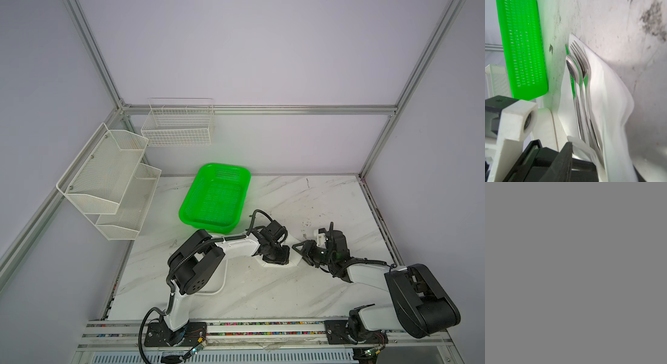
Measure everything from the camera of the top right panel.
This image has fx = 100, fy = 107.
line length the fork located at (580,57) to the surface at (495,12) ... 59cm
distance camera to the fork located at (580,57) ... 15cm
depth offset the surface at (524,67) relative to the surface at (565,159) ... 24cm
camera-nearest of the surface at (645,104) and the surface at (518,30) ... the surface at (645,104)
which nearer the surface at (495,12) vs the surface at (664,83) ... the surface at (664,83)
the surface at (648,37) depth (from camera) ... 7cm
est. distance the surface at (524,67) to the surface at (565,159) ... 29cm
